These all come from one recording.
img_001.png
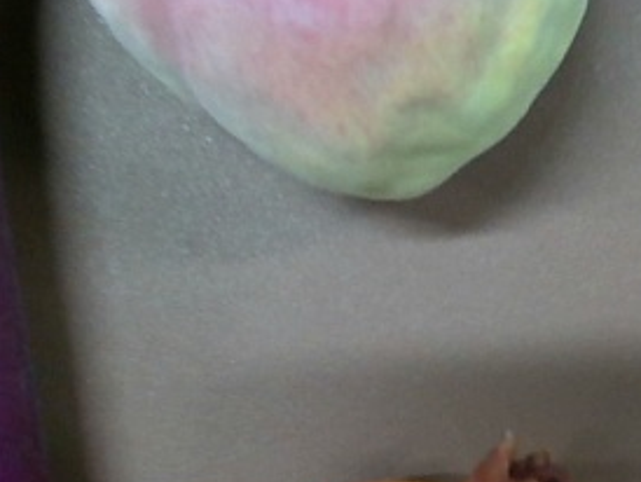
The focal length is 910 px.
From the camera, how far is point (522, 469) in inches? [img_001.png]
About 5.9 inches.

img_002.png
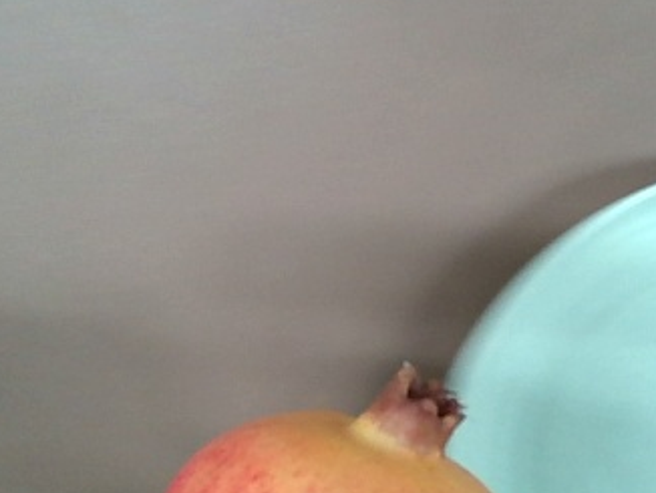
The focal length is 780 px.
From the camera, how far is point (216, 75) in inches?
About 10.4 inches.

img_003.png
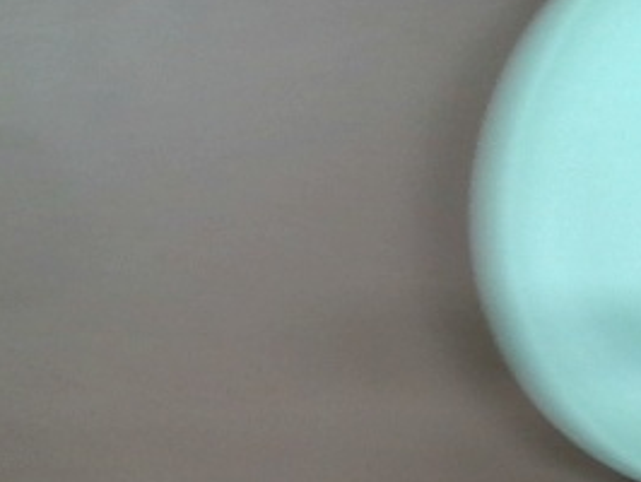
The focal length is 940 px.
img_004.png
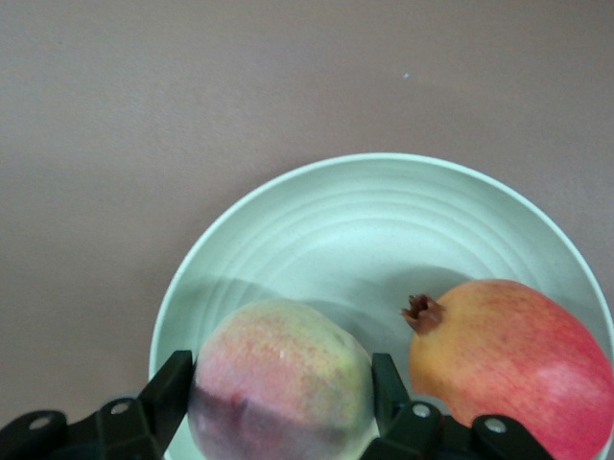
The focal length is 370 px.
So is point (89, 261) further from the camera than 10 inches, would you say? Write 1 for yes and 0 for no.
0

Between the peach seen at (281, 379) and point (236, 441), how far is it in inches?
About 1.1 inches.

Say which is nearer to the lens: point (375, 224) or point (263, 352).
Point (263, 352).

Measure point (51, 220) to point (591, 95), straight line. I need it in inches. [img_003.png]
About 8.2 inches.

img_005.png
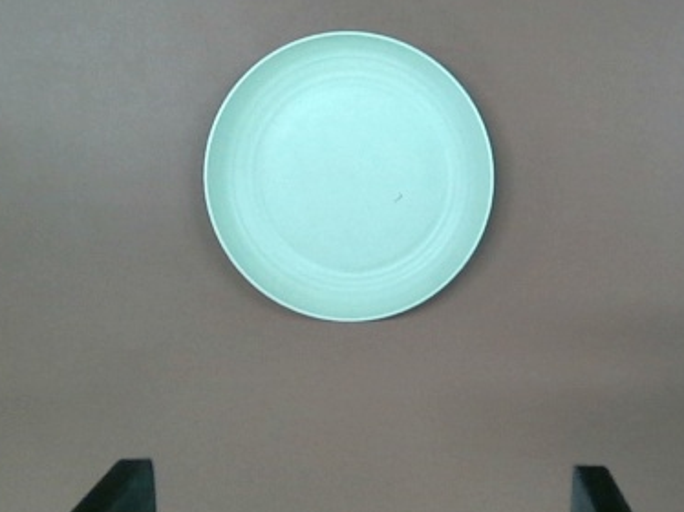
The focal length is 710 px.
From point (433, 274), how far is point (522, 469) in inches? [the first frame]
About 1.6 inches.

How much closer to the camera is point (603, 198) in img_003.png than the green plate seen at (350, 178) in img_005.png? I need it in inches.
8.6 inches.

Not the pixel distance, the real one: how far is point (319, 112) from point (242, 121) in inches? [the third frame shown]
About 1.2 inches.

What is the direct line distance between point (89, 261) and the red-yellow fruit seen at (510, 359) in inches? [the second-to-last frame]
About 8.2 inches.

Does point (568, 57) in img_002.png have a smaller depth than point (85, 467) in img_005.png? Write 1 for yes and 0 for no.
1

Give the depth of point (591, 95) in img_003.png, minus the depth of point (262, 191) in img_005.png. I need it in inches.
-9.1 inches.

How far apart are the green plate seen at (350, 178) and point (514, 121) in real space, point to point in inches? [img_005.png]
About 5.5 inches.

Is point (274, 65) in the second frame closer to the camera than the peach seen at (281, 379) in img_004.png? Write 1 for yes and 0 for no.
0

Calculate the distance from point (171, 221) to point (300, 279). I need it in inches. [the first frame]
About 1.0 inches.

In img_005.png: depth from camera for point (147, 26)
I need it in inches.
About 22.7 inches.

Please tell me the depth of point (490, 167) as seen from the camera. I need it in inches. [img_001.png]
About 6.6 inches.

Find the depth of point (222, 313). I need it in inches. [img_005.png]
About 23.4 inches.

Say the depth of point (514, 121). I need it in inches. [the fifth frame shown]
About 21.7 inches.

